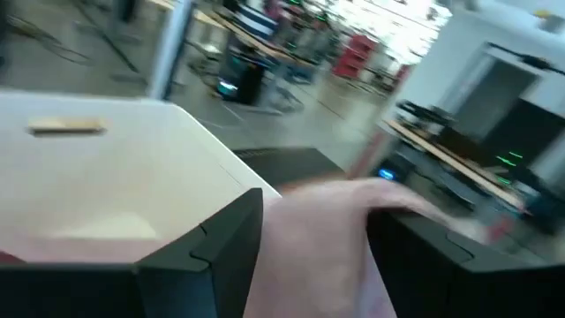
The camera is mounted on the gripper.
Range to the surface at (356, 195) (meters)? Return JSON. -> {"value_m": 0.096}
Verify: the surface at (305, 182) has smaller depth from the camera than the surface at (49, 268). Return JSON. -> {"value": false}
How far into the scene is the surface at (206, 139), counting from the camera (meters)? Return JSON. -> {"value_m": 0.413}
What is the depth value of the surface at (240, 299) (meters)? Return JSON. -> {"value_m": 0.078}
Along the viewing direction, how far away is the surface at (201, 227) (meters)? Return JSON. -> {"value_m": 0.073}
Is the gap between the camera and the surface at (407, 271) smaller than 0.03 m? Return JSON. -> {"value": false}
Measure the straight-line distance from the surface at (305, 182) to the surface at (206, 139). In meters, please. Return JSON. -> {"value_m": 1.935}
